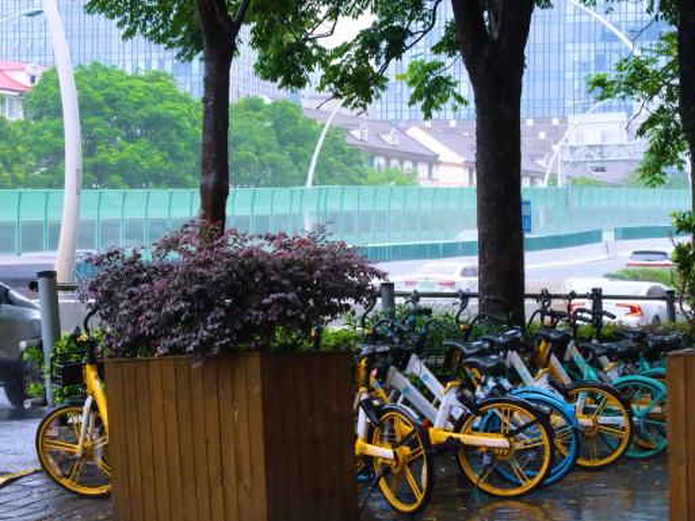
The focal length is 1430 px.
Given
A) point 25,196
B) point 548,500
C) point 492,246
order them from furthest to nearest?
point 25,196 → point 492,246 → point 548,500

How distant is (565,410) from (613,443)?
1164 millimetres

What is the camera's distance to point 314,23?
19.3 metres

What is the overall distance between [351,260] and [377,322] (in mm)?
2705

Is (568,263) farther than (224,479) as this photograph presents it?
Yes

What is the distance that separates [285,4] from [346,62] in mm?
2381

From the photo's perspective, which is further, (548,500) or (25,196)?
(25,196)

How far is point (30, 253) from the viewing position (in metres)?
43.2

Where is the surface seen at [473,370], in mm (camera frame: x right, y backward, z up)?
(812, -9222, -707)

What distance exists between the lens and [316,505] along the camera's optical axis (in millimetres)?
7102

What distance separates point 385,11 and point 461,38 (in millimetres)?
5615

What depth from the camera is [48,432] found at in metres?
9.08

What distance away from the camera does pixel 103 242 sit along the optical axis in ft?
150

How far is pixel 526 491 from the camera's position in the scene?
827 centimetres

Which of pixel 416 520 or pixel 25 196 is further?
pixel 25 196

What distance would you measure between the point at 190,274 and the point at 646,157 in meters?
20.5

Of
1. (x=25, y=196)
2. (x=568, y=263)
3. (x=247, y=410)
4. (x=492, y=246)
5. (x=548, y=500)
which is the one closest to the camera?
(x=247, y=410)

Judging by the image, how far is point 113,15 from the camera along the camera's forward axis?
16.7 m

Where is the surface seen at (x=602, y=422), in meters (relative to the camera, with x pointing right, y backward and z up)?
(1.68, -9.46, -1.08)

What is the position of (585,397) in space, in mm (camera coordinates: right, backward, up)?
(1588, -9523, -911)

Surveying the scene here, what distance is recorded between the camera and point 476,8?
14033 millimetres

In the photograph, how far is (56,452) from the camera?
356 inches

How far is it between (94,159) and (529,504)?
72496 mm
